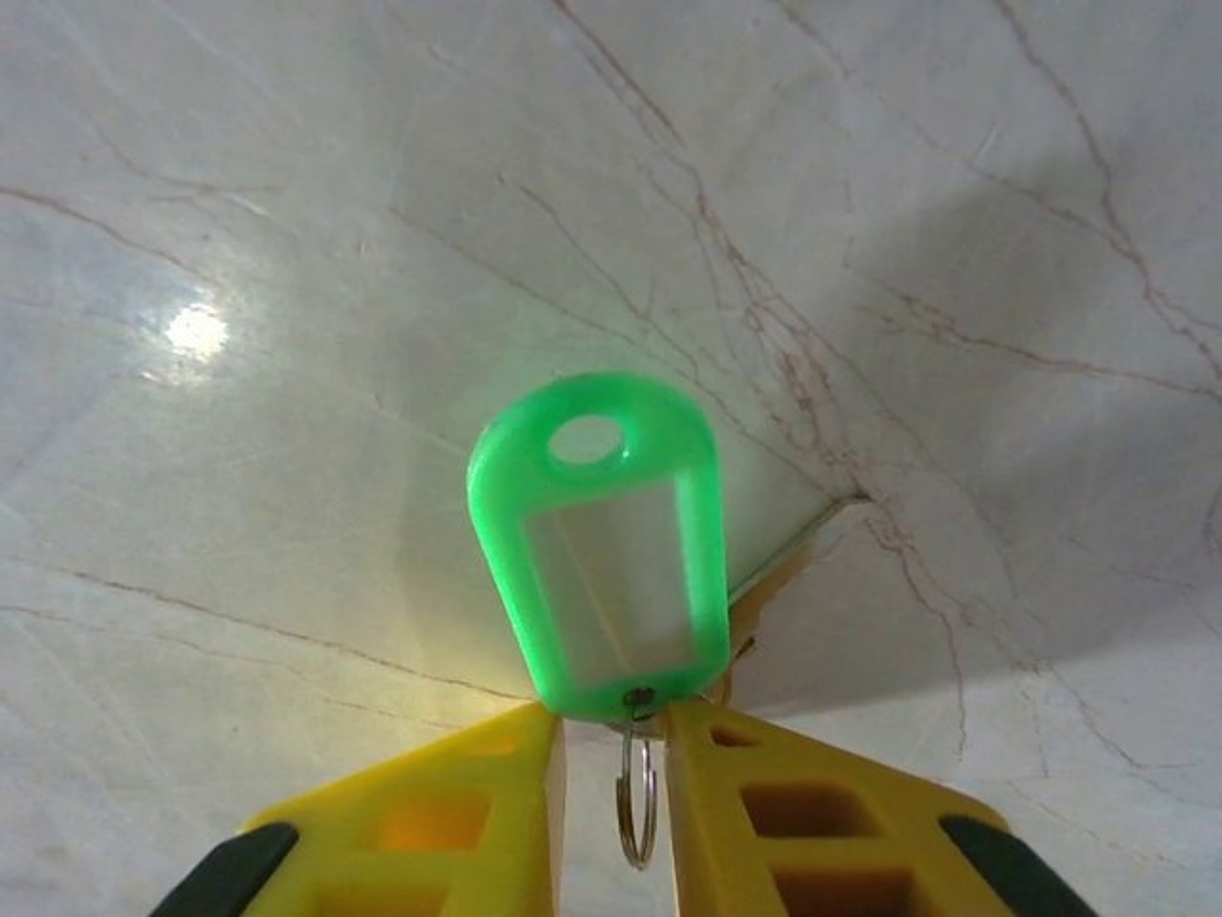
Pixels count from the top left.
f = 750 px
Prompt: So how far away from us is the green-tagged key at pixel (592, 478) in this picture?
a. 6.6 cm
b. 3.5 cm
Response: a.

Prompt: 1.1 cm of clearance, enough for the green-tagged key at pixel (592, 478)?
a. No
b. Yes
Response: a.

